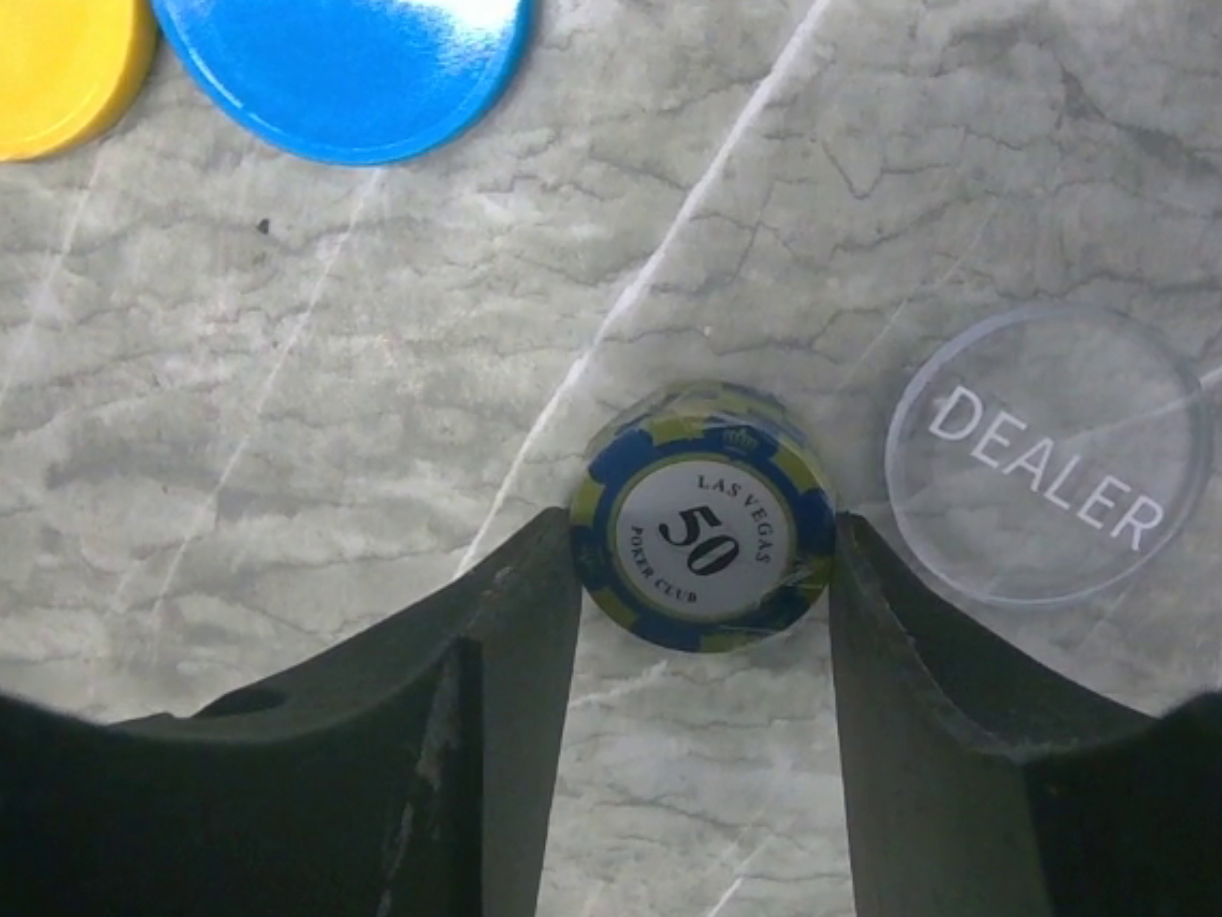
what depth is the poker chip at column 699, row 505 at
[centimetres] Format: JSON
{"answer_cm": 13.6}
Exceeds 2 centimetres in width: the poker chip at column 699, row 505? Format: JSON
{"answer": true}
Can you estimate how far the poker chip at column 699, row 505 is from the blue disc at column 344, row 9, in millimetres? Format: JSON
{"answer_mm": 82}
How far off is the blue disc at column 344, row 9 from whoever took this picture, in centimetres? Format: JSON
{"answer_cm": 12.2}
